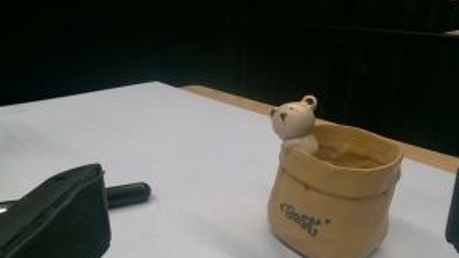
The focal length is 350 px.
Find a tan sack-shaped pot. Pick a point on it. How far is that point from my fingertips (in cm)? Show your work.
Where the fingertips would meet: at (272, 171), depth ≈ 11.2 cm
Tan sack-shaped pot: at (333, 188), depth ≈ 20.4 cm
Forward = object depth - fingertip depth = 20.4 - 11.2 = 9.2 cm
Right of the fingertips ≈ 4.3 cm
Down from the fingertips ≈ 1.6 cm
Distance = √(forward² + right² + down²) = √(9.2² + 4.3² + 1.6²) = 10.3 cm
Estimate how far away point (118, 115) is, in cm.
51.8
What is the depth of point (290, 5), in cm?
158.5
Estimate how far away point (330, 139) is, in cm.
26.0
